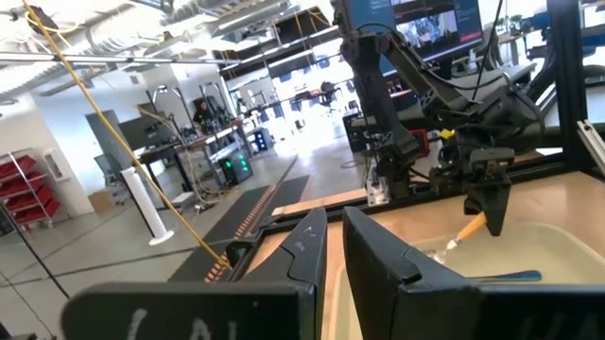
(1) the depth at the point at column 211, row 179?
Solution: approx. 5083 millimetres
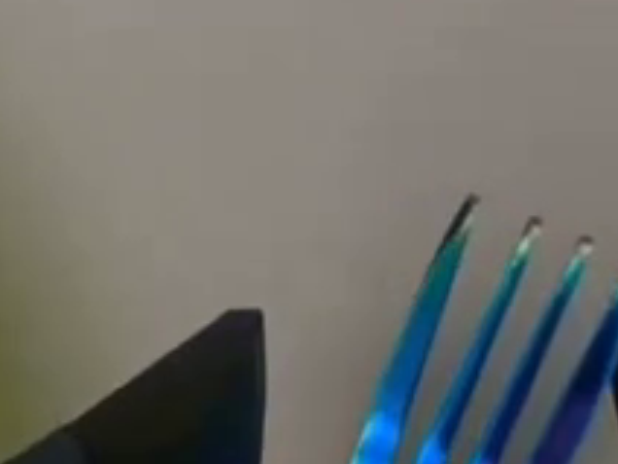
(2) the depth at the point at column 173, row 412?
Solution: approx. 78 millimetres
